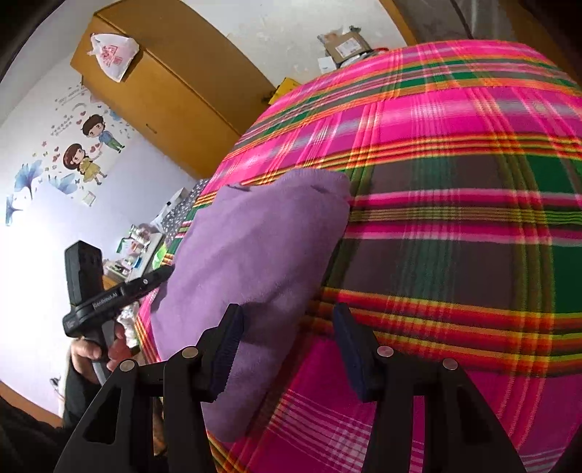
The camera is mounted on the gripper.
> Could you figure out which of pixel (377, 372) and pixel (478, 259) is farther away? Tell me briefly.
In this photo, of pixel (377, 372) and pixel (478, 259), the more distant one is pixel (478, 259).
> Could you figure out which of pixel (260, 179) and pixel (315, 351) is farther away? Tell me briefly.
In this photo, of pixel (260, 179) and pixel (315, 351), the more distant one is pixel (260, 179).
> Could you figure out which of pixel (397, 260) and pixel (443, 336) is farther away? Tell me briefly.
In this photo, of pixel (397, 260) and pixel (443, 336), the more distant one is pixel (397, 260).
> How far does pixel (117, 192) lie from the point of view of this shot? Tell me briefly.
Pixel (117, 192) appears at a camera distance of 1235 mm.
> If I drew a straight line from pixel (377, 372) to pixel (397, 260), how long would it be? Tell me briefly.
A straight line from pixel (377, 372) to pixel (397, 260) would be 72 mm long.
